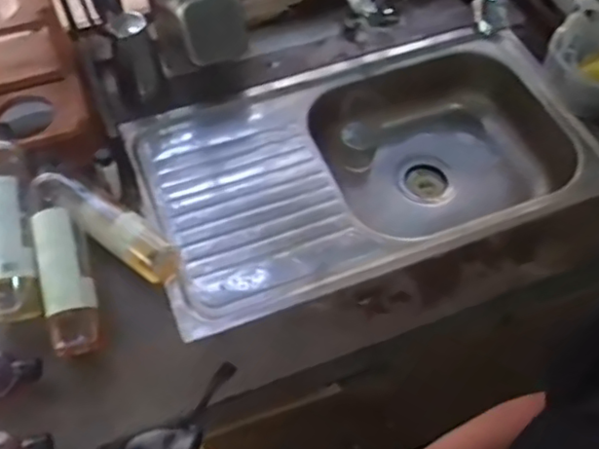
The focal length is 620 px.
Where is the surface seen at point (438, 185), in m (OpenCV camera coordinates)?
(0.260, -0.072, 1.174)

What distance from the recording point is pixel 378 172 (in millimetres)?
1198

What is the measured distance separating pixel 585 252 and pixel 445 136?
39.6cm

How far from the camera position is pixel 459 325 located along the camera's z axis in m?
0.930

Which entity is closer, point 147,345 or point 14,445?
point 14,445

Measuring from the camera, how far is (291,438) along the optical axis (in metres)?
1.160

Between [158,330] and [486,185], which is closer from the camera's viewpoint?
[158,330]

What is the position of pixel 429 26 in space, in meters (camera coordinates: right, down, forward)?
(0.240, -0.366, 1.176)

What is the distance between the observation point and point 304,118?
1125 mm

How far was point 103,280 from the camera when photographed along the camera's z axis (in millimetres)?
825

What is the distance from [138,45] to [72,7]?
11.4 centimetres

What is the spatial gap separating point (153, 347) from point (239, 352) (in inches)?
4.63

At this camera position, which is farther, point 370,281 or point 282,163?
point 282,163

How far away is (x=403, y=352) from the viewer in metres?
0.962

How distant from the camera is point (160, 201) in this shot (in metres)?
0.984

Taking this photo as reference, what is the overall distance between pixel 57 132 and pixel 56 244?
201 mm

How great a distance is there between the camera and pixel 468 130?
1260 millimetres

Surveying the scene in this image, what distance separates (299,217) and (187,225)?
178 mm

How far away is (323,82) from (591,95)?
453 millimetres

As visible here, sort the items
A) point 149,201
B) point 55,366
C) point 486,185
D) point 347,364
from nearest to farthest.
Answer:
1. point 55,366
2. point 347,364
3. point 149,201
4. point 486,185

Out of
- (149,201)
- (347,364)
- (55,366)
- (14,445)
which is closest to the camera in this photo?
(14,445)

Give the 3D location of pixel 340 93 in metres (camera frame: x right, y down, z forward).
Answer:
(0.072, -0.232, 1.111)

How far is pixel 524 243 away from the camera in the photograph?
95.6 centimetres
